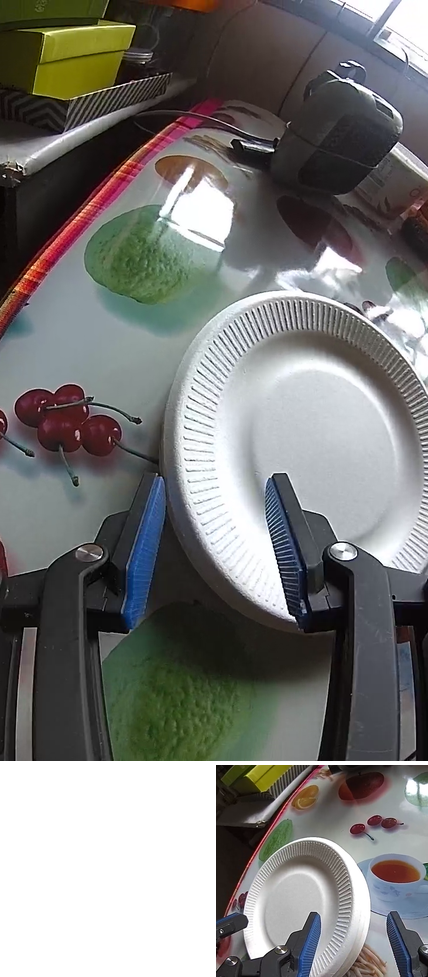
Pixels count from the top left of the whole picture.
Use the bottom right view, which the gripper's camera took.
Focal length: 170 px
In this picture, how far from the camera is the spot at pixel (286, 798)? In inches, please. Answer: ~18.1in
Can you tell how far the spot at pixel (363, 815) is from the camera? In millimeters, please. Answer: ~227mm
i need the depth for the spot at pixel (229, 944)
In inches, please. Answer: ~10.1in
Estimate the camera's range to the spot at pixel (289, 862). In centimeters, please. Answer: ~22.0cm
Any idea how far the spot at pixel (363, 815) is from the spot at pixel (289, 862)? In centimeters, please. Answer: ~11.7cm
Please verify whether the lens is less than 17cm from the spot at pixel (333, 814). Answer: no
